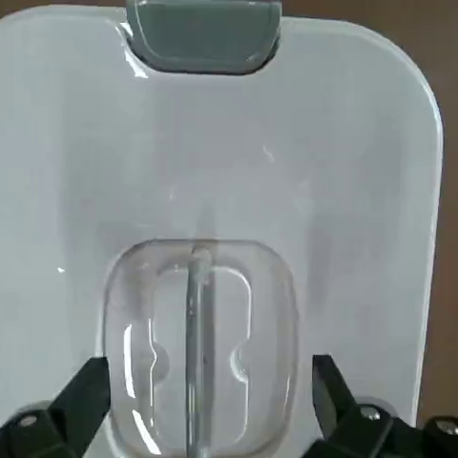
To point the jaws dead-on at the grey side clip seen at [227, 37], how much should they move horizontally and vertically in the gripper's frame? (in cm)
right 1 cm, then up 13 cm

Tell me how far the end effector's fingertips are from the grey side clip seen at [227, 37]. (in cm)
approximately 14 cm

